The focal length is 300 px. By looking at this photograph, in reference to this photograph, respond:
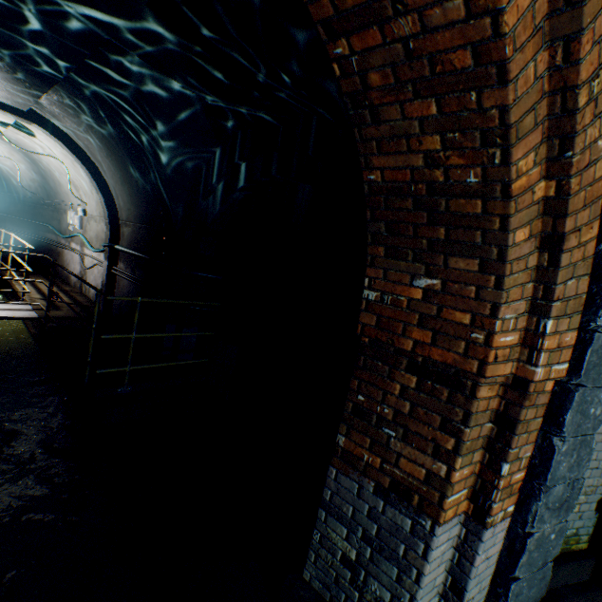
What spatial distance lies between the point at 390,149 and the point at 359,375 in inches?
60.5

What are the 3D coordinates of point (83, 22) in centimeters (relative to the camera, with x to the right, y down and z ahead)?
(-190, -243, 265)

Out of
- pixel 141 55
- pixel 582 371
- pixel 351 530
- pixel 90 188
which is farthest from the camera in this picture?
pixel 90 188

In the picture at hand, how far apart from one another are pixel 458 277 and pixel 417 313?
345mm

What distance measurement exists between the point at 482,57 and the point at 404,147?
488mm

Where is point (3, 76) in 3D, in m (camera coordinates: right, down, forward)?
(-4.07, -3.08, 4.17)

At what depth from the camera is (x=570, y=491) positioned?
7.84 ft

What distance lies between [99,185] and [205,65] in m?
5.07

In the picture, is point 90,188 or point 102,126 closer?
point 102,126

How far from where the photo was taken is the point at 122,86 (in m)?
3.69

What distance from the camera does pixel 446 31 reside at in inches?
45.4

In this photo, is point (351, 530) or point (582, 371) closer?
point (582, 371)

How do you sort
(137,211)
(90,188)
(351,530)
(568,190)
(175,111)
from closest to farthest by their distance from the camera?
1. (568,190)
2. (351,530)
3. (175,111)
4. (137,211)
5. (90,188)

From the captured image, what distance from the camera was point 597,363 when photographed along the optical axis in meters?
2.14

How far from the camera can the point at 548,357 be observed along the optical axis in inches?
72.6

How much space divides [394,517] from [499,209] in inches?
81.6

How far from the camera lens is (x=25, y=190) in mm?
10882

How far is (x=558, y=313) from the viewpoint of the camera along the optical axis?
1786mm

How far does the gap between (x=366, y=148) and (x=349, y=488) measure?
7.78 feet

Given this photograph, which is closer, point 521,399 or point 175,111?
point 521,399

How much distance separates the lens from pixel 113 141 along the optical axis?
204 inches

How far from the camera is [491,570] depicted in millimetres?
2178

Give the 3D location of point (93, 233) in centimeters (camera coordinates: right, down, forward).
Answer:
(-572, -188, 839)
